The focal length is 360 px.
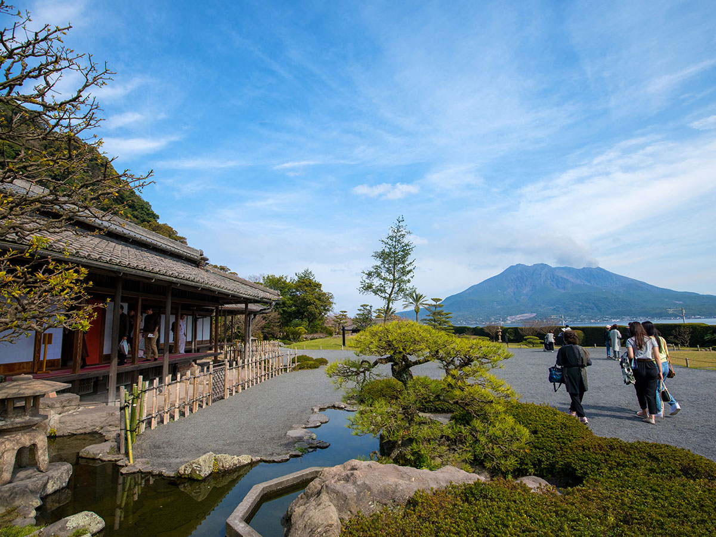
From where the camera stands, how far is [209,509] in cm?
450

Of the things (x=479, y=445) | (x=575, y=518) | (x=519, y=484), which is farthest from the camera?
(x=479, y=445)

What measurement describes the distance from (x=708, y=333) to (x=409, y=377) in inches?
1019

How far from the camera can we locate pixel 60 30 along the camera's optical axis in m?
3.68

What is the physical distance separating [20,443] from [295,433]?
414 cm

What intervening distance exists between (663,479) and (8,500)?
7.02 metres

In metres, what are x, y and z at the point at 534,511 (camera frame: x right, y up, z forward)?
(1.46, -2.01, 2.98)

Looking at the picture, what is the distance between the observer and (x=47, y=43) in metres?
3.65

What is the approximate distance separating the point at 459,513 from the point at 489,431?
181 centimetres

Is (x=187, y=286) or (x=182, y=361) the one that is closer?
(x=187, y=286)

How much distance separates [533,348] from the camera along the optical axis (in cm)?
2552

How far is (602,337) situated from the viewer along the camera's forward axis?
27062 mm

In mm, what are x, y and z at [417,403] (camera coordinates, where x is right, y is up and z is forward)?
(893, -2032, 5430)

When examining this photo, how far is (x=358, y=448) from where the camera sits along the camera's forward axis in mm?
6707

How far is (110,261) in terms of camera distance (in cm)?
690

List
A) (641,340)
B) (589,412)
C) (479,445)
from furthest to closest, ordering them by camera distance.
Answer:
(589,412) → (641,340) → (479,445)

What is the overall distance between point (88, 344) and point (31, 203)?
8045 mm

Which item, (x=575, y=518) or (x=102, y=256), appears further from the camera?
(x=102, y=256)

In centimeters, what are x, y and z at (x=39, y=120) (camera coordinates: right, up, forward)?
(-350, 162, 397)

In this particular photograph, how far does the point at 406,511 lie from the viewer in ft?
10.3

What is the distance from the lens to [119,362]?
1055 cm

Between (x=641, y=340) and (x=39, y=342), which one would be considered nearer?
(x=641, y=340)

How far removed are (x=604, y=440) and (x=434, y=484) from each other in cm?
243
